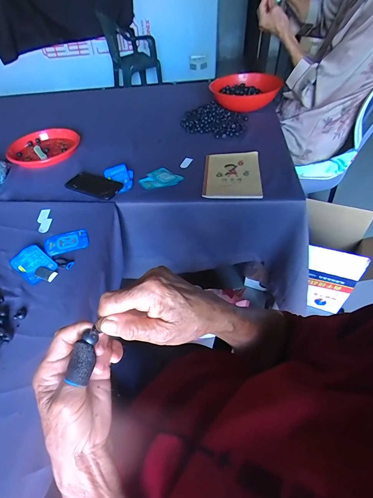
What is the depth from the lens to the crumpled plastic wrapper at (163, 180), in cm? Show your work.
Edge pixels: (138, 182), (182, 176)
Actual size across the line of sight ≈ 12.1 cm
Apparent size = √((182 - 138)² + (182 - 176)²) = 44 px
Focal length ≈ 280 px
Depth = focal length · actual size / apparent size = 280 · 12.1 / 44 = 77.0 cm
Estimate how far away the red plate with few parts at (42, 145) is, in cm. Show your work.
Edge pixels: (6, 156), (80, 141)
Actual size across the line of sight ≈ 24.8 cm
Apparent size = √((80 - 6)² + (156 - 141)²) = 76 px
Depth = focal length · actual size / apparent size = 280 · 24.8 / 76 = 91.4 cm
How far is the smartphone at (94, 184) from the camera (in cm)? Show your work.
Edge pixels: (70, 178), (116, 194)
Actual size across the line of sight ≈ 13.2 cm
Apparent size = √((116 - 70)² + (194 - 178)²) = 49 px
Depth = focal length · actual size / apparent size = 280 · 13.2 / 49 = 75.4 cm
